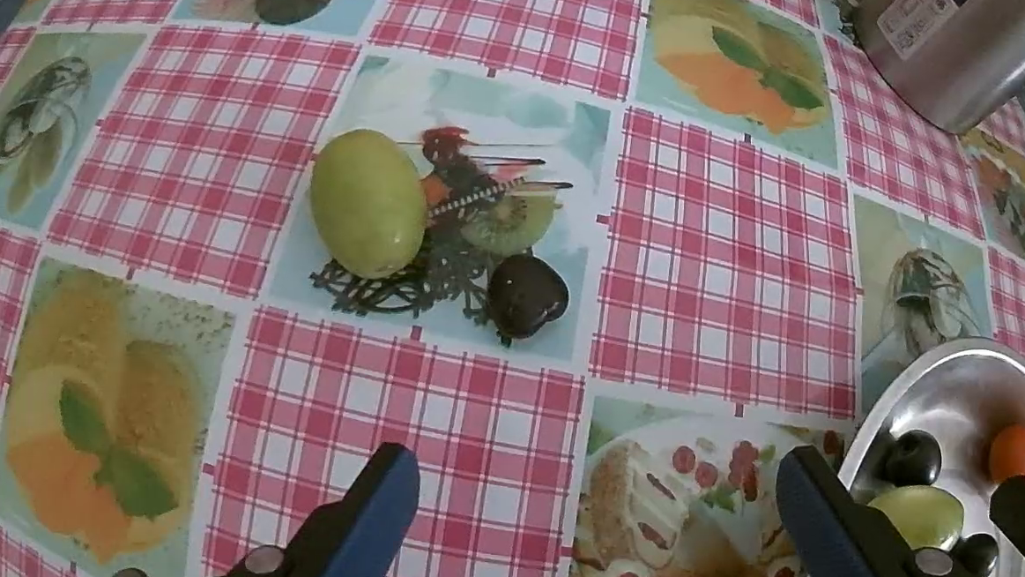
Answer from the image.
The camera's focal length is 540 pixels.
To slide the green fruit located at (364, 200) horizontally in the image until it touches the dark fruit located at (528, 297), which way does the green fruit located at (364, 200) move, right or left?
right

Suppose the green fruit located at (364, 200) is to be moved into the dark fruit located at (528, 297)'s column of the photo. Is the needed shift toward the left?
no

